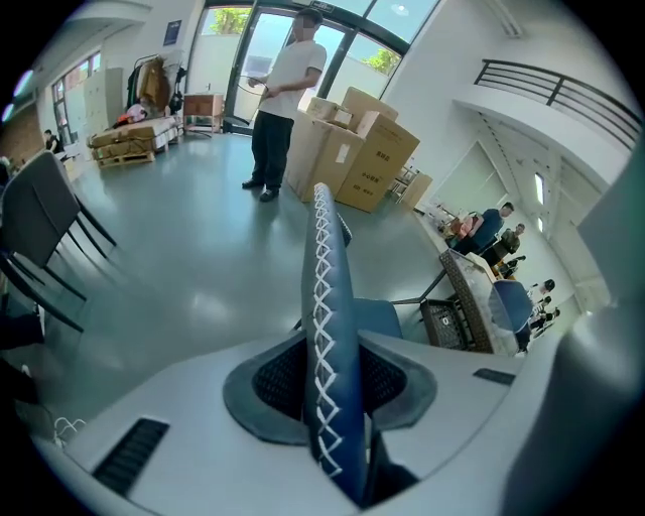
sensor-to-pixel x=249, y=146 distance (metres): 2.11
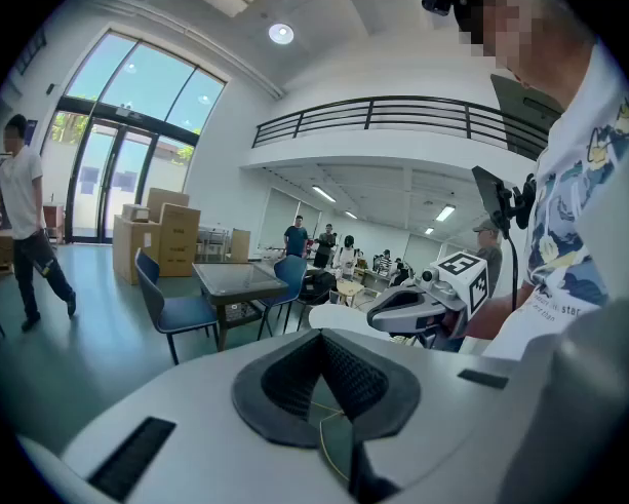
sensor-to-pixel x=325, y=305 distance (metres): 1.13
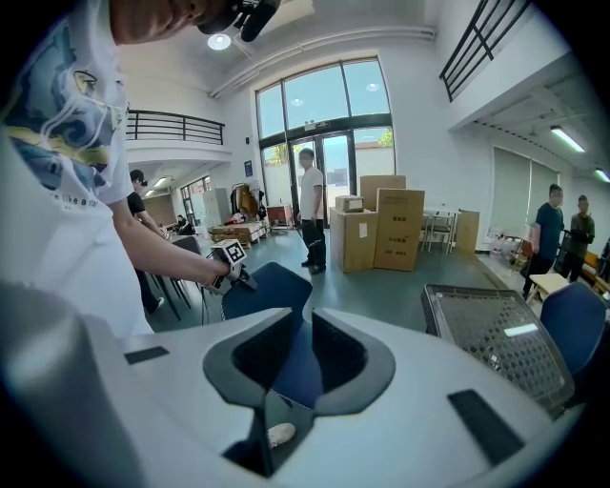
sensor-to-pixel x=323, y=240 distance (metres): 1.93
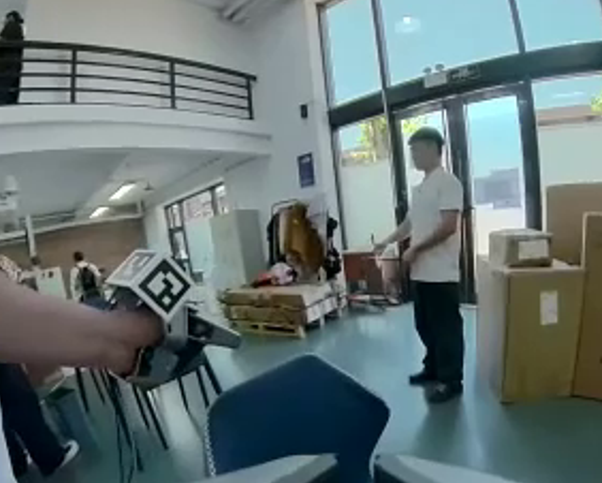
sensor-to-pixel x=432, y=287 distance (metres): 1.75
